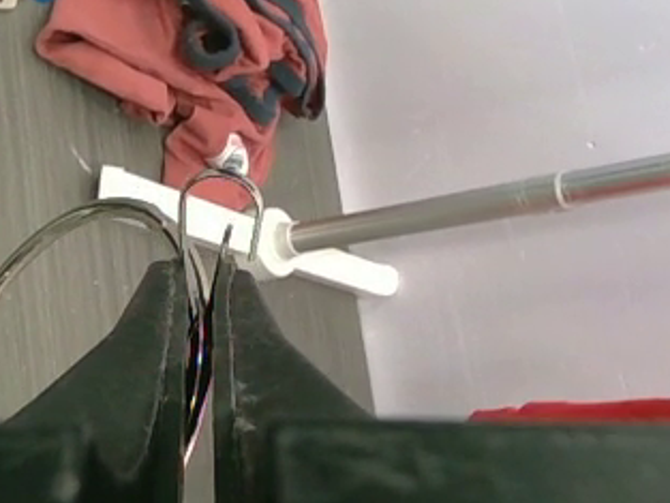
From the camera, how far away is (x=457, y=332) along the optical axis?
2.633 feet

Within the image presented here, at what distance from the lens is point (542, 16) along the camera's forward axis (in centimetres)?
75.5

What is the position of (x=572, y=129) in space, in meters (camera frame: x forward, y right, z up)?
(0.744, 0.200, 0.105)

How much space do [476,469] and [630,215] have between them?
2.383 feet

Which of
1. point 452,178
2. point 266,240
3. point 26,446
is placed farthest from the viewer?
point 452,178

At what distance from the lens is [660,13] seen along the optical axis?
706mm

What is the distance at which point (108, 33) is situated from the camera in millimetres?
552

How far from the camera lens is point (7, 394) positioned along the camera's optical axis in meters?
0.475

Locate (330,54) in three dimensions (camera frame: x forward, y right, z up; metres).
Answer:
(0.868, -0.005, 0.205)

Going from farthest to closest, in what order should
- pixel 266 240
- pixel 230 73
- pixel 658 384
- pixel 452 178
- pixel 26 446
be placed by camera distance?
pixel 452 178 → pixel 658 384 → pixel 266 240 → pixel 230 73 → pixel 26 446

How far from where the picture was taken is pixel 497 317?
2.568ft

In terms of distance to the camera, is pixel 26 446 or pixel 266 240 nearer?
pixel 26 446

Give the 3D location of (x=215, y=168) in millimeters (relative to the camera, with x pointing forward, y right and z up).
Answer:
(632, -91, 63)

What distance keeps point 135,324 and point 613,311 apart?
67.2 cm

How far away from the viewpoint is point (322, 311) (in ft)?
2.520

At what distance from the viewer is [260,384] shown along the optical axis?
0.296 ft

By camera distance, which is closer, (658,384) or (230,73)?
(230,73)

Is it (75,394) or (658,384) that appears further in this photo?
(658,384)

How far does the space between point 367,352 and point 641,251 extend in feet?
0.848

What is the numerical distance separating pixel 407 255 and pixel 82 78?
14.88 inches

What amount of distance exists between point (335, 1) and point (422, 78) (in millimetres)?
134

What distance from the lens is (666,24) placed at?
0.704 m

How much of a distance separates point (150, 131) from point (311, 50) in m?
0.169
